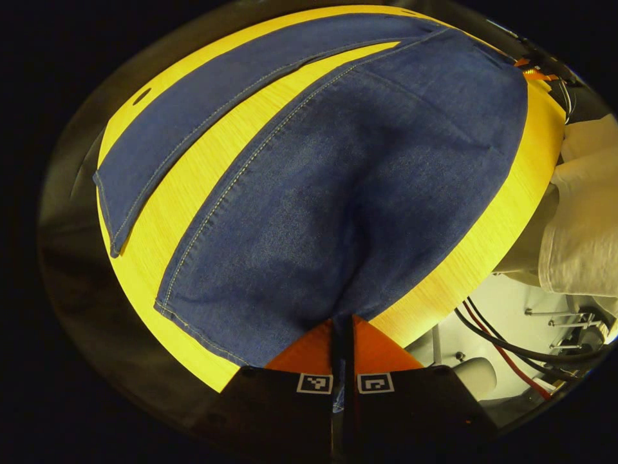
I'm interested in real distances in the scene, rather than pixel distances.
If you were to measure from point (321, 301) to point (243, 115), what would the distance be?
0.17 m

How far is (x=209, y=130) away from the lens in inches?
5.74

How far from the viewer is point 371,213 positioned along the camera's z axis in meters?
0.12

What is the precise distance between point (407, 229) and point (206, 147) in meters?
0.17

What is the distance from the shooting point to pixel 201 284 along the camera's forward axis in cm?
13.8

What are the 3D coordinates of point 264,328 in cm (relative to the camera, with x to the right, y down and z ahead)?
(-3.4, 7.7, 13.0)

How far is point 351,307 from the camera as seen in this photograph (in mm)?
120

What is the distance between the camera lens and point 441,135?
0.360 ft

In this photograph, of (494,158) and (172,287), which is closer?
(494,158)

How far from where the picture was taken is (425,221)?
114 mm

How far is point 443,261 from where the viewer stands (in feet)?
0.38

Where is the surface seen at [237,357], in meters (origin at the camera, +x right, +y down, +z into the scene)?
(-0.065, 0.117, 0.135)

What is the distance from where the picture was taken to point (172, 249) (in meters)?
0.15

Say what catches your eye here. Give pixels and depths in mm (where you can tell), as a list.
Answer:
- yellow table (497, 225): 107 mm
- pale garment (593, 219)
- jeans (349, 193): 124 mm
- hemmed cuff (208, 344): 138 mm

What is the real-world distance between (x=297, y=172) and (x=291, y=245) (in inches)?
2.06
